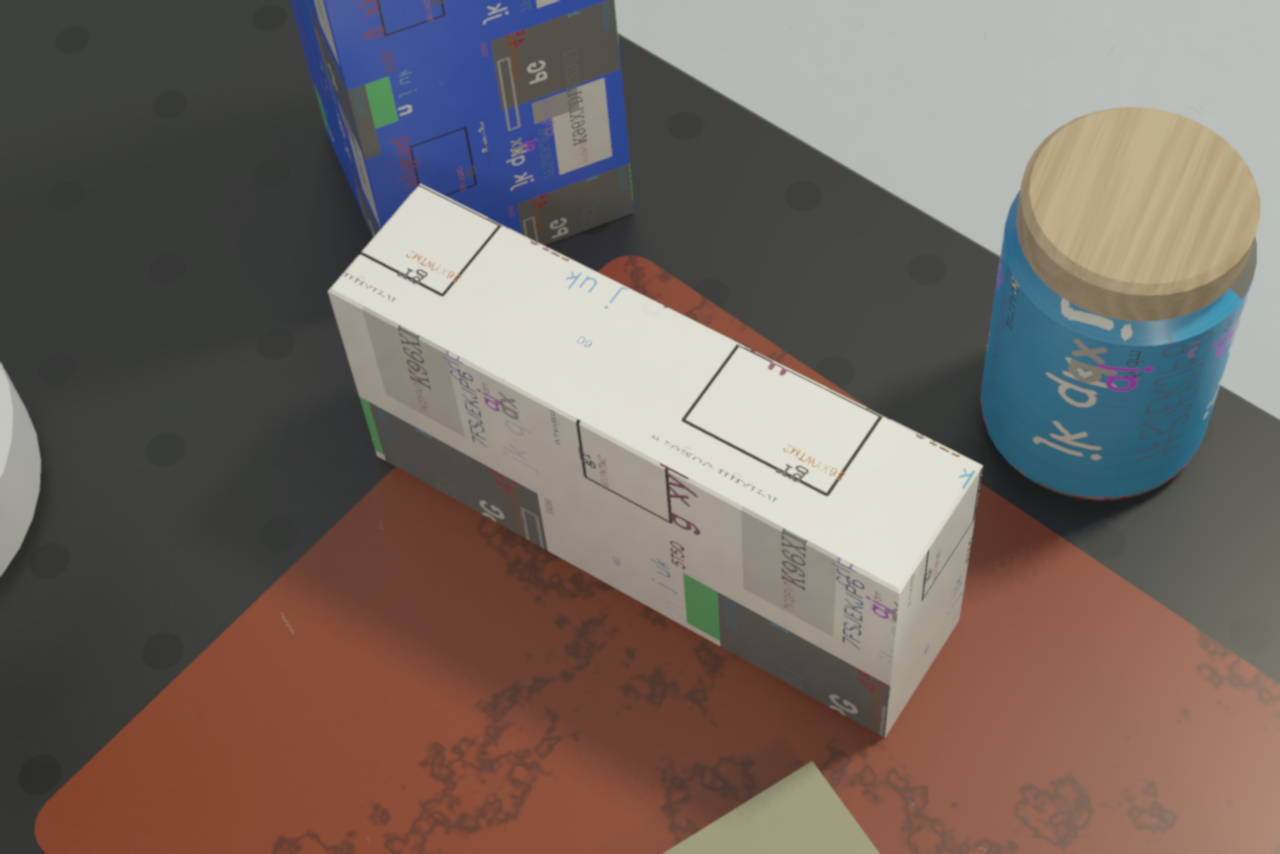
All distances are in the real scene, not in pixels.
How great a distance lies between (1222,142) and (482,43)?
7.58 inches

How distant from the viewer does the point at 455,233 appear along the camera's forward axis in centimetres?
57.0

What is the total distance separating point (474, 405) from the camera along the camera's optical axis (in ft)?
1.858

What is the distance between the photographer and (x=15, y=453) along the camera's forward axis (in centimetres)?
61.0

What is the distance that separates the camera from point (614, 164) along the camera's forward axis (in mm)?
652

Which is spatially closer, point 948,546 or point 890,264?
point 948,546

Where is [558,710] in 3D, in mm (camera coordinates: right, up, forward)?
(-22, -75, 589)

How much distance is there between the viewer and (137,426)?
2.113 ft

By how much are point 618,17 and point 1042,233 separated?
112.7 cm

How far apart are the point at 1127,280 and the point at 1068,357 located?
0.109 feet

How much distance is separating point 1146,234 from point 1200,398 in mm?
62

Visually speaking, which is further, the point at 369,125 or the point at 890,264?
the point at 890,264

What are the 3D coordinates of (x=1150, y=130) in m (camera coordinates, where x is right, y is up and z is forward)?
(0.127, 0.074, 0.553)

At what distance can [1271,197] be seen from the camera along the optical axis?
1.513 meters

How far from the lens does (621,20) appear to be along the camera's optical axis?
5.344 ft

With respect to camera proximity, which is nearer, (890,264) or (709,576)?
(709,576)

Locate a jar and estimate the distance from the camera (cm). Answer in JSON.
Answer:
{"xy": [1118, 301], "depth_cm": 53.3}

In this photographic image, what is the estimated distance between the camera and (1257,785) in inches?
22.36
